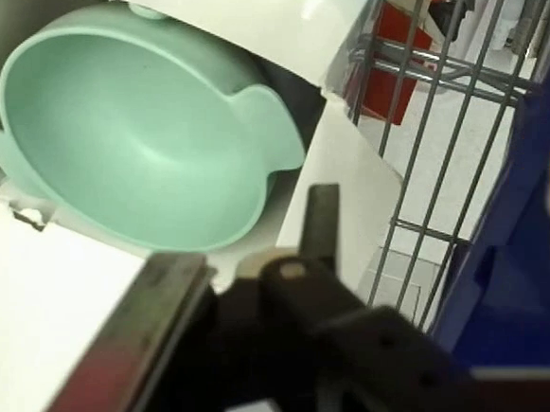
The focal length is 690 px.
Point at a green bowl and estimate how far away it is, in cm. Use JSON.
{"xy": [148, 138], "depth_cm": 32.7}
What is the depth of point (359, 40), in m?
0.337
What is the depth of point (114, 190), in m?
0.326
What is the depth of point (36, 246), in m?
0.334
